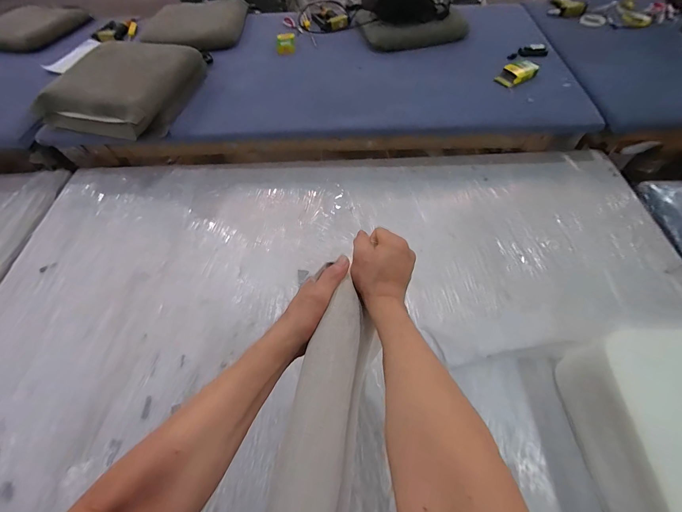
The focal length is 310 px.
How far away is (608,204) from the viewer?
100.0 cm

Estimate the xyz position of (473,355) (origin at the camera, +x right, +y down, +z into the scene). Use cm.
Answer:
(32.6, 24.4, 75.1)

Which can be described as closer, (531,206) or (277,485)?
(277,485)

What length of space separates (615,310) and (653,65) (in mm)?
1110

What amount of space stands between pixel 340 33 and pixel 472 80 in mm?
635

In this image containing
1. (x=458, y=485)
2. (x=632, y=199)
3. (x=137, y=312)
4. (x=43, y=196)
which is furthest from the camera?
(x=43, y=196)

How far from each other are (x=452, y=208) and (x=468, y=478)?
0.883m

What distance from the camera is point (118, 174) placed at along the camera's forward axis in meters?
1.204

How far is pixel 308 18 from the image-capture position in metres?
1.455

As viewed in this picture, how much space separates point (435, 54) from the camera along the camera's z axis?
4.050ft

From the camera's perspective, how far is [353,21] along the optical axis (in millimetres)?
1414

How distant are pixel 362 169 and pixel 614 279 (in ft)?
2.694

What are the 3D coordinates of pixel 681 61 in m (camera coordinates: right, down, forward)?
(1.291, -0.737, 1.162)

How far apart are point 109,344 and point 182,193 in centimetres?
54.7

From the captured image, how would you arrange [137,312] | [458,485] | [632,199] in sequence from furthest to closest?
[632,199]
[137,312]
[458,485]

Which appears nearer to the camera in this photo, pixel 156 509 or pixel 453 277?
pixel 156 509

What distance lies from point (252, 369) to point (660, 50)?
1.860 m

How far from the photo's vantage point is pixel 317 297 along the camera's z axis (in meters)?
0.381

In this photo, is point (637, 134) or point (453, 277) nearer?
point (453, 277)

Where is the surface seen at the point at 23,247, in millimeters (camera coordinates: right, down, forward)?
(-1052, -30, 1014)

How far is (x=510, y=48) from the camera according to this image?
1257 mm

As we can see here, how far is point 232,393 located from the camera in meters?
0.333

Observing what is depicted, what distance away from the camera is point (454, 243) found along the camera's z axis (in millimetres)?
936
